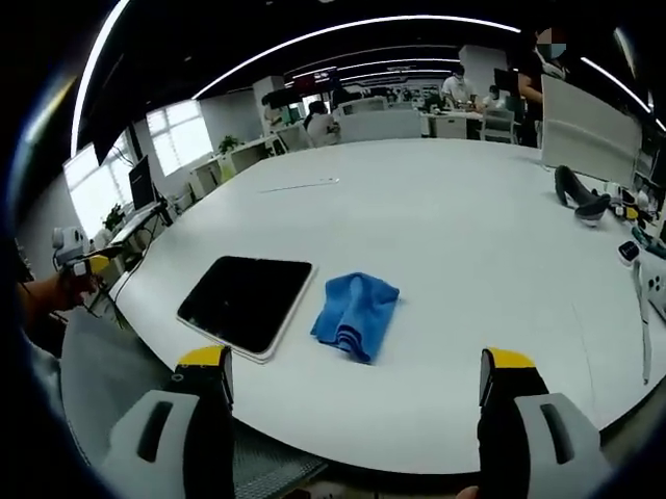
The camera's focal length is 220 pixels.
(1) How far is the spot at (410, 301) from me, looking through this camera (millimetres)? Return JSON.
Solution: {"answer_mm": 248}
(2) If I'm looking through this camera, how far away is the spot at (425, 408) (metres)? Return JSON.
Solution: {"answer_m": 0.150}
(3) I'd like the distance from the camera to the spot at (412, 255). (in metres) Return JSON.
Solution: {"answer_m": 0.312}
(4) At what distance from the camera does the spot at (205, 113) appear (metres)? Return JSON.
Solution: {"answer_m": 3.690}
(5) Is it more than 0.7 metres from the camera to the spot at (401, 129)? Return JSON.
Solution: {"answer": true}
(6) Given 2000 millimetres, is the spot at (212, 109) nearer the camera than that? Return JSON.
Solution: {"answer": false}
